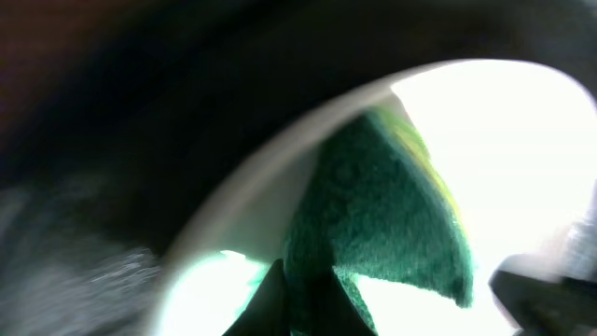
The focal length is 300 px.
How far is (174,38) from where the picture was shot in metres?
0.069

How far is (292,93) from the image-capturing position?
0.084 metres

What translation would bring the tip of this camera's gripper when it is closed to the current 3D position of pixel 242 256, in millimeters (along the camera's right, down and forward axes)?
(-17, -6, -1)

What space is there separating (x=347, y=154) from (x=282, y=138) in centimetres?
2.1

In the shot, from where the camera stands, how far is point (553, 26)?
0.112m

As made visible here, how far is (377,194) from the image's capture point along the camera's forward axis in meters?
0.094

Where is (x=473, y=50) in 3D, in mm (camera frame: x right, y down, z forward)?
(59, -40, 102)

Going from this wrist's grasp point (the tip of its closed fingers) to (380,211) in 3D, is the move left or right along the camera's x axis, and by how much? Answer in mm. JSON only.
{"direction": "right", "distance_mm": 26}

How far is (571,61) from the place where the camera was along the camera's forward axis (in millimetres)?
123

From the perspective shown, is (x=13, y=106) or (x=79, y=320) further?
(x=79, y=320)

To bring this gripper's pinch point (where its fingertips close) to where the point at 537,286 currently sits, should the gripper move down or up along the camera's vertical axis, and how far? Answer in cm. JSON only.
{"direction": "down", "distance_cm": 2.4}

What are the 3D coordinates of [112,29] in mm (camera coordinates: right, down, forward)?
(-41, -30, 65)

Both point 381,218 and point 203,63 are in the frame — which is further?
point 381,218

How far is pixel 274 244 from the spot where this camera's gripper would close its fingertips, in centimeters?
1.2

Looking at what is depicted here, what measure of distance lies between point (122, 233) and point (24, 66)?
1.75 inches

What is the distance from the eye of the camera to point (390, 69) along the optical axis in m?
0.093

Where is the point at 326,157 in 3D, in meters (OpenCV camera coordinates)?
(0.008, -0.003, 0.093)

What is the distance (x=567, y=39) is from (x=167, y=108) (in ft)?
0.488

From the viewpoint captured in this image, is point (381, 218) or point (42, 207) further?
point (381, 218)

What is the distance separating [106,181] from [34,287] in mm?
36

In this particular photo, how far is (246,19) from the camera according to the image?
7.3cm

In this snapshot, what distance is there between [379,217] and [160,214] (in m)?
0.064

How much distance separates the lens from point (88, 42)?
0.064 metres

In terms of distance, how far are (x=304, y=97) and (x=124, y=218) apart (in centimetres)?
5.9

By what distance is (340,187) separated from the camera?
0.093 metres
